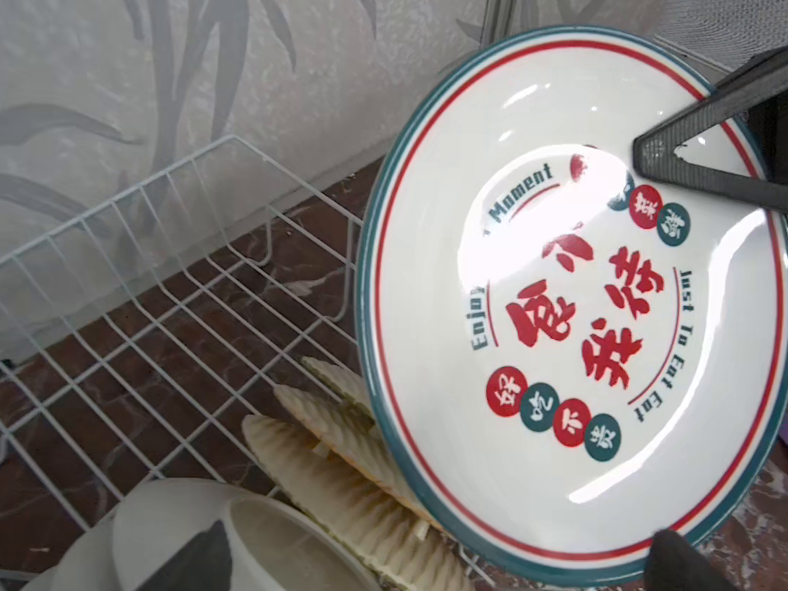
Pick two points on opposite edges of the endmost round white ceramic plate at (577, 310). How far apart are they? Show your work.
Actual size ~ 19.8 cm
Edges: (448, 79), (700, 540)
Size in pixels = sqrt((700 - 448)**2 + (540 - 79)**2) = 525 px
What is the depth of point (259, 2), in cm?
47.1
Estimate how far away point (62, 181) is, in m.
0.418
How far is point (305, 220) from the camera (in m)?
0.577
